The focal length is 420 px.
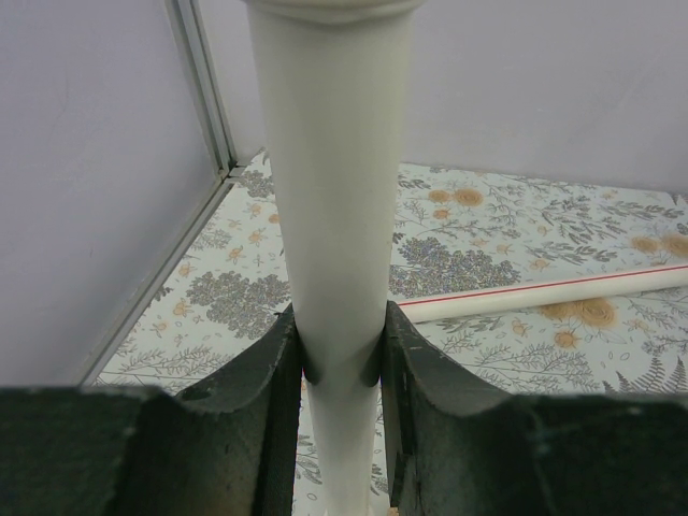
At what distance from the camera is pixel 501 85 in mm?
541

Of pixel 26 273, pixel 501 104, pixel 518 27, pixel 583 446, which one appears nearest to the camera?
pixel 583 446

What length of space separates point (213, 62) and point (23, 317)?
40.6cm

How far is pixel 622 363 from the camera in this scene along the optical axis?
1.308ft

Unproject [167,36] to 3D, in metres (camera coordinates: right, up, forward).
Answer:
(-0.235, 0.286, 0.534)

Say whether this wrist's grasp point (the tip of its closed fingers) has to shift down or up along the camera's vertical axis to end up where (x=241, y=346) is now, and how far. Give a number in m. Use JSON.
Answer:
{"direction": "down", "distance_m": 0.068}

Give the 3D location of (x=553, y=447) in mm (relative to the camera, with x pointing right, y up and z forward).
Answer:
(17, -16, 35)

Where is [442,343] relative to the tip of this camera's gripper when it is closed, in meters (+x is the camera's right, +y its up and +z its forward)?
(0.094, -0.065, 0.272)

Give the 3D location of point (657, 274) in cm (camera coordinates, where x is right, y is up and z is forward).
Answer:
(32.9, -1.7, 44.7)

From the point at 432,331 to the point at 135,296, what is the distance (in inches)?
14.48

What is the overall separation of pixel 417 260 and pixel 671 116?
0.37 m

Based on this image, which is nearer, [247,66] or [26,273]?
[26,273]

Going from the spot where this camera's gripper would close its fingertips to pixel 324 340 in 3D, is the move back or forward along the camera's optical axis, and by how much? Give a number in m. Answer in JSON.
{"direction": "back", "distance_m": 0.043}

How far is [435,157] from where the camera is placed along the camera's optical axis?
24.85 inches

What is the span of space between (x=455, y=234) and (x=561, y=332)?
0.560 feet

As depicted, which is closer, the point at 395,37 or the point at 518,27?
the point at 395,37

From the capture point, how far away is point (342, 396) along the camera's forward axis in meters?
0.12

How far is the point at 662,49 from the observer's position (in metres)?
0.48

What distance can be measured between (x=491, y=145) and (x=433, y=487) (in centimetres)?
60.1

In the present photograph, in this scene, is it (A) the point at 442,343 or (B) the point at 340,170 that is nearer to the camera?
(B) the point at 340,170

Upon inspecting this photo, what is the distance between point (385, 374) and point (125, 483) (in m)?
0.10

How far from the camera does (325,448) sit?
15.8 centimetres

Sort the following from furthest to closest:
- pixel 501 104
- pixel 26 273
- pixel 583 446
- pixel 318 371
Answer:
pixel 501 104, pixel 26 273, pixel 318 371, pixel 583 446

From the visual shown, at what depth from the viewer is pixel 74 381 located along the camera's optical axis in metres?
0.45

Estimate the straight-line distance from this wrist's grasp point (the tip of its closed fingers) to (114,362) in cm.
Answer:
36.1

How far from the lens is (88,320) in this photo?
0.47 m

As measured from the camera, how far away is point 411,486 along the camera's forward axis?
81 mm
